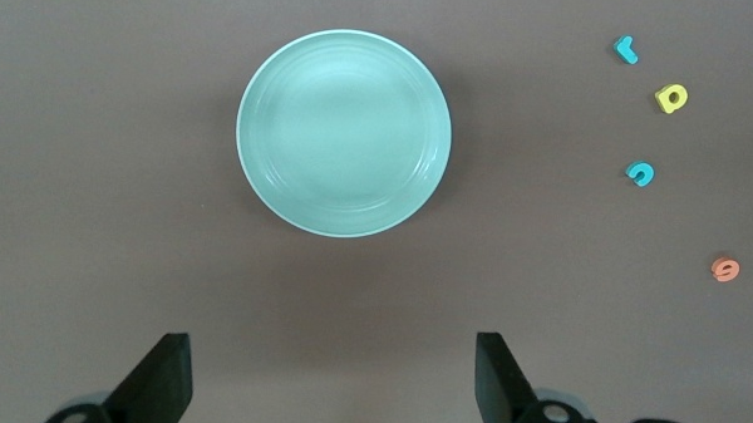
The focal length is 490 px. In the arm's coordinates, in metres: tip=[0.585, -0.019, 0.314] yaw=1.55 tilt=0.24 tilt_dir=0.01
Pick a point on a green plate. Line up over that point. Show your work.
Green plate: pixel (343, 128)
Going straight down, the gripper lands at: (350, 118)
Error right in the image ≈ -0.008 m
Error up in the image ≈ -0.010 m
Image right, in the arm's axes = (cos(yaw), sin(yaw)) = (cos(1.55), sin(1.55)) = (0.021, 1.000)
Image up, in the arm's axes = (-sin(yaw), cos(yaw)) = (-1.000, 0.021)
Move = error right · image right + error up · image up = -0.008 · (0.021, 1.000) + (-0.010) · (-1.000, 0.021) = (0.010, -0.008) m
Target = tip + move = (0.585, -0.019) + (0.010, -0.008) = (0.595, -0.027) m
Distance to move = √(0.010² + (-0.008)²) = 0.013 m
Lined up to begin with (within 0.02 m)? 0.013 < 0.02, so yes
